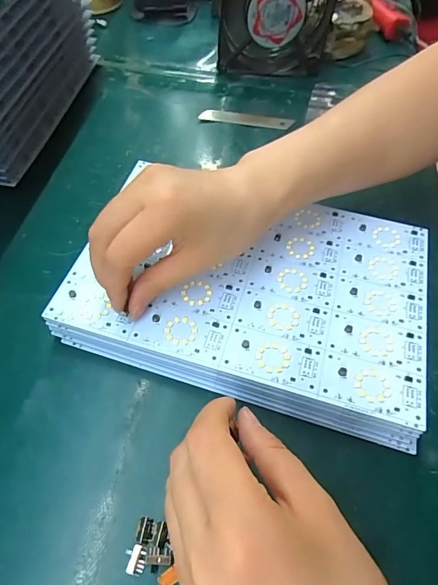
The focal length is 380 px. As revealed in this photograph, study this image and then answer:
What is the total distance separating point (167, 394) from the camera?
0.24 m

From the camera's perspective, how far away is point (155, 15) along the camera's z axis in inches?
21.56

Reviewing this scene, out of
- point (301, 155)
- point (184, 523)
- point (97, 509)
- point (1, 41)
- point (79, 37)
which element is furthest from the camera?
point (79, 37)

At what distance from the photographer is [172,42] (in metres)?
0.52

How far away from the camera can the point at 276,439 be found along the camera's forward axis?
17.1 centimetres

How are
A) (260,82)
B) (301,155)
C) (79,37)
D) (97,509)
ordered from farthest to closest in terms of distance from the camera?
(260,82) > (79,37) > (301,155) > (97,509)

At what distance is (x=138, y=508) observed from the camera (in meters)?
0.20

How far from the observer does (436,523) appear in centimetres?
21.4

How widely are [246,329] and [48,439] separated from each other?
141mm

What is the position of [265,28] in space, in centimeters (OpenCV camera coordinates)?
(4.9, -28.4, 45.1)

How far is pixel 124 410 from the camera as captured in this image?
0.24m

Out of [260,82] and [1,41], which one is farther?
[260,82]

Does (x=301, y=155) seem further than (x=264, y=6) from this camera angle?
No

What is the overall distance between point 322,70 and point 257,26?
0.09m

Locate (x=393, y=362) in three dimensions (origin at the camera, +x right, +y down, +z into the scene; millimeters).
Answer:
(107, 44, 238)

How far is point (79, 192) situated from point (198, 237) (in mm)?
178

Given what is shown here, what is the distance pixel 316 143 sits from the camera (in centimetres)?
26.6

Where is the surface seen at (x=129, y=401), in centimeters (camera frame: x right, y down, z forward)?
(-5.9, 7.1, 24.1)

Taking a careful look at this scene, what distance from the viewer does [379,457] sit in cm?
23.0

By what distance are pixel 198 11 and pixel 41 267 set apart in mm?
470

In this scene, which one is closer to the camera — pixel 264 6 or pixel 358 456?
pixel 358 456

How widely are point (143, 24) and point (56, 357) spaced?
499 mm

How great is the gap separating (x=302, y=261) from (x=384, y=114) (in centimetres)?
11.2
